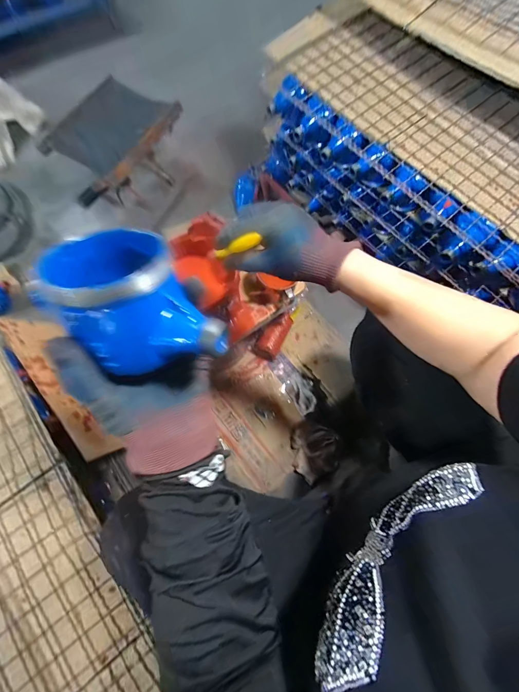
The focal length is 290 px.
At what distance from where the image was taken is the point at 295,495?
0.734 m

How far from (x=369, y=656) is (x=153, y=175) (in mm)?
1201

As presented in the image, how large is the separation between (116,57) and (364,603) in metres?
2.129

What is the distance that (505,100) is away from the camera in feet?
2.080

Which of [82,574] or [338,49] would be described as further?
[338,49]

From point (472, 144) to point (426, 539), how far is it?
74.9cm

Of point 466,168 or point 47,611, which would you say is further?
point 466,168

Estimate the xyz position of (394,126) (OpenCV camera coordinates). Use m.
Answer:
(0.284, -0.461, 0.602)

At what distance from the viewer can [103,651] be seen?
1.323 ft

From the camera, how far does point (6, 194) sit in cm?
100.3

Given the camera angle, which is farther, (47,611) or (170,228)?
(170,228)

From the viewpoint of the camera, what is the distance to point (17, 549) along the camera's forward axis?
1.439ft

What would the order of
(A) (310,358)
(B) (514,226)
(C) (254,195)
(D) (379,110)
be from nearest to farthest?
(B) (514,226)
(D) (379,110)
(A) (310,358)
(C) (254,195)

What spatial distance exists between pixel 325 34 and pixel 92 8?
4.184 feet

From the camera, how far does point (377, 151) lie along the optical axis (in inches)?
23.11

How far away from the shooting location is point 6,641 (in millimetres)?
407

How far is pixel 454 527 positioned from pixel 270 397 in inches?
23.87

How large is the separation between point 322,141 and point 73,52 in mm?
1453

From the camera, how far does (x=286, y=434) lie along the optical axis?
0.766 m

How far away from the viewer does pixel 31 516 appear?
453 mm

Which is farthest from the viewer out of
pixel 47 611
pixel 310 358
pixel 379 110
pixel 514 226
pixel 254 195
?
pixel 254 195

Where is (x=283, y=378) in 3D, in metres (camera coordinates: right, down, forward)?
(0.069, 0.093, 0.816)

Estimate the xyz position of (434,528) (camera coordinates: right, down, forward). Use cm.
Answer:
(12.8, 13.4, 21.0)
